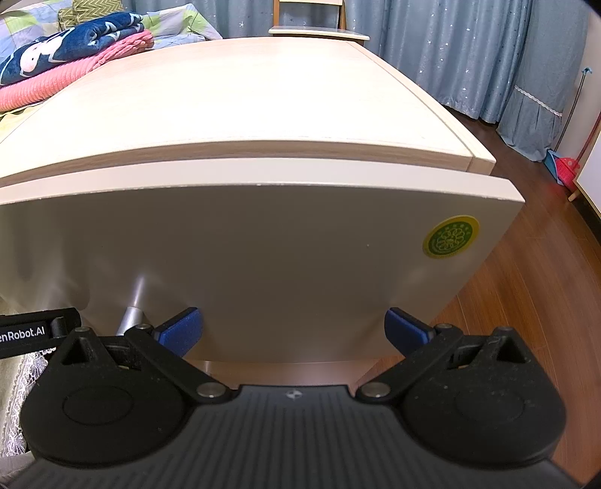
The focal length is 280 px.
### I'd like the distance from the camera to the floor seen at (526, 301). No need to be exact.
approximately 60 cm

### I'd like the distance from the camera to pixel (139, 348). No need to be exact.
approximately 7 cm

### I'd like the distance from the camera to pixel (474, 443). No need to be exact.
approximately 3 cm

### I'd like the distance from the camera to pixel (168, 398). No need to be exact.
approximately 5 cm

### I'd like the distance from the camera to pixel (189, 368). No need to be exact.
approximately 6 cm

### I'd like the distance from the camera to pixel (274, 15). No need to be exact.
approximately 104 cm

